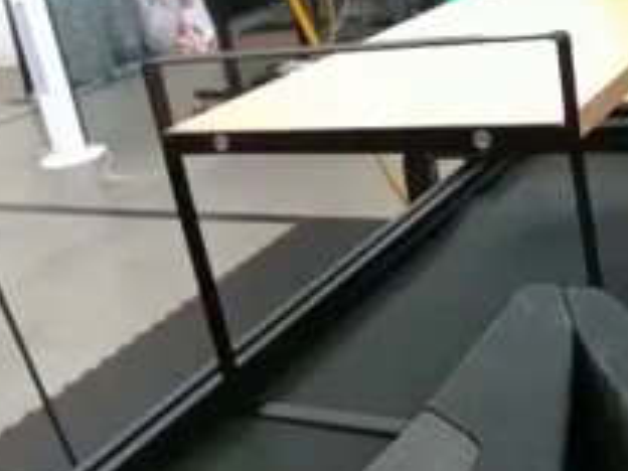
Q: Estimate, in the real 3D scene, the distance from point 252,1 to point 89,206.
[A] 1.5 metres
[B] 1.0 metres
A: A
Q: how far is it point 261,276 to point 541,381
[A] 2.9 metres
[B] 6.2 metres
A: A
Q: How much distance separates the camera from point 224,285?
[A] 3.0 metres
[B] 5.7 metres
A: A
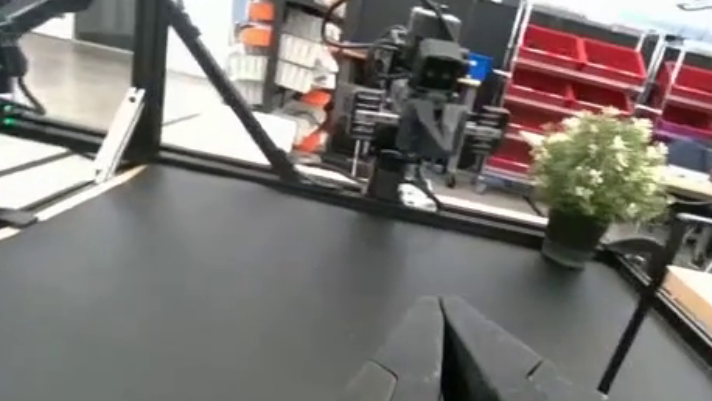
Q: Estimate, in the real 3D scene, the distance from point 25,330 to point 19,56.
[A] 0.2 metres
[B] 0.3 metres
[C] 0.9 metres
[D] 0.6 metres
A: D
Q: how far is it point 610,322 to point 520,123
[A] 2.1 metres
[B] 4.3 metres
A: B
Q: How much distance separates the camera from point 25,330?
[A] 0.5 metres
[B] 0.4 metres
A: B
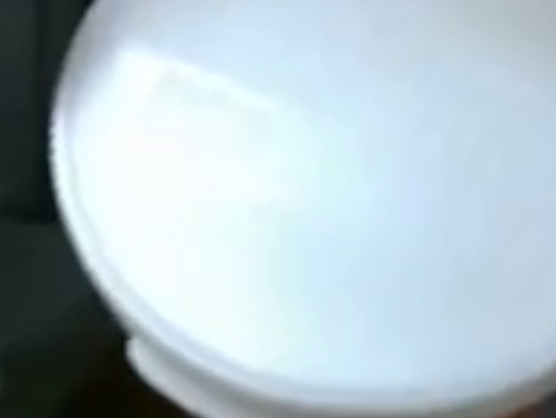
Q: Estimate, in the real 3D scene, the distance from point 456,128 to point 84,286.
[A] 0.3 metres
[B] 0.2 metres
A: A
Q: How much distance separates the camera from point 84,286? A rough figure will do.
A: 0.3 metres
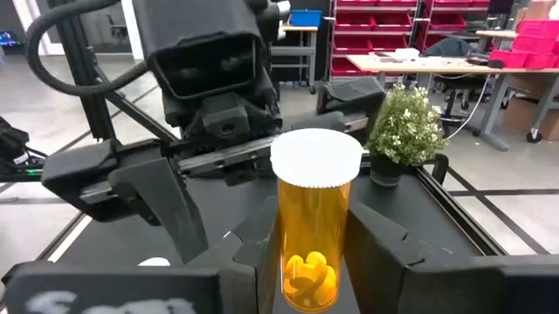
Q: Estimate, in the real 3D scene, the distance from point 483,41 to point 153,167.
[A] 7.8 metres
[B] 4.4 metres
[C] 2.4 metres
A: B
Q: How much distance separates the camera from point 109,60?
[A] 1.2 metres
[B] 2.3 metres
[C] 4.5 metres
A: C
